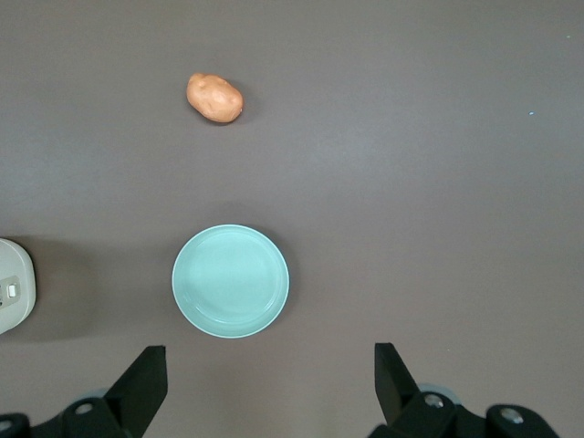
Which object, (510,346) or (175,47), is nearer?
(175,47)

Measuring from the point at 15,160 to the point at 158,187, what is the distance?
0.800 ft

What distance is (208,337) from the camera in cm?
63.1

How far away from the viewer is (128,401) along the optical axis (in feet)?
0.35

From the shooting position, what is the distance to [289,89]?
0.59 m

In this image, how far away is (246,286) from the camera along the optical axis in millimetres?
618

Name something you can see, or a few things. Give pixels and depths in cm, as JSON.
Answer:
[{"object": "rice cooker", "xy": [14, 297], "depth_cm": 54.7}]

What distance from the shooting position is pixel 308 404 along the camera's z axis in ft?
2.13

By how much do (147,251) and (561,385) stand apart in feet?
2.65

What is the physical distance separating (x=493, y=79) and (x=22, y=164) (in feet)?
2.69

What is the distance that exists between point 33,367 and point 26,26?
23.12 inches

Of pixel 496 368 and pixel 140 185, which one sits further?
pixel 496 368

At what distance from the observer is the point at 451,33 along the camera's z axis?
0.59 metres

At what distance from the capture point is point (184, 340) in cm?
63.1

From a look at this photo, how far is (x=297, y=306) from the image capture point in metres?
0.63

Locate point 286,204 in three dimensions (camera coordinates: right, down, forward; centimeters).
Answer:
(-1.7, -2.6, 61.2)

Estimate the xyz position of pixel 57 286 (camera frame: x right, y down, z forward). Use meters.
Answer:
(-0.420, 0.119, 0.615)
